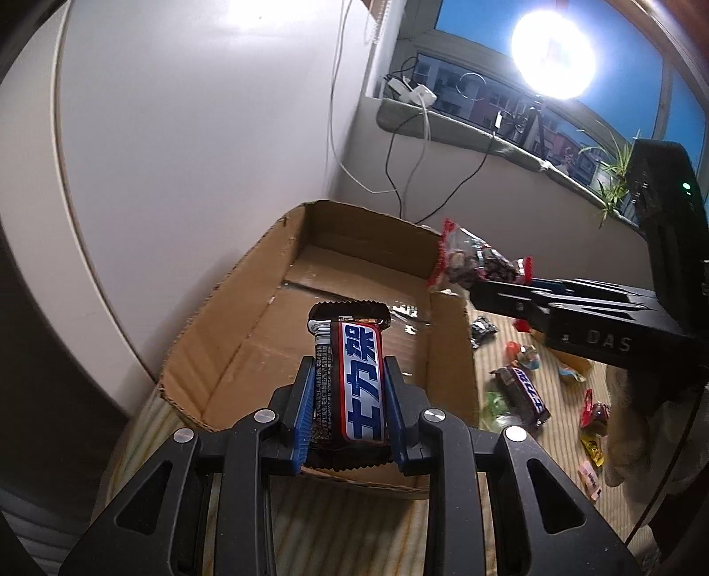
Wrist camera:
Out of the open cardboard box at (248, 319) and the white wall at (200, 133), closest to the camera is the white wall.
The estimated depth of the chocolate bar at (360, 377) from the camera is 10.6 cm.
Seen from the camera, the surface at (184, 314) lies further off than the surface at (150, 149) by about 9.6 cm.
The estimated depth of the surface at (276, 214) from the camera is 34.7 cm.
The direct distance between the white wall at (200, 133) and the open cardboard box at (248, 319) works out to 15.2 cm.
Along the camera's viewing axis, the surface at (341, 472) is 14.7 cm out.
Going straight from the chocolate bar at (360, 377) to the surface at (262, 336) covers 13.3 cm.
As the crow flies, the surface at (150, 149) to the surface at (178, 396) is 14.6 cm.
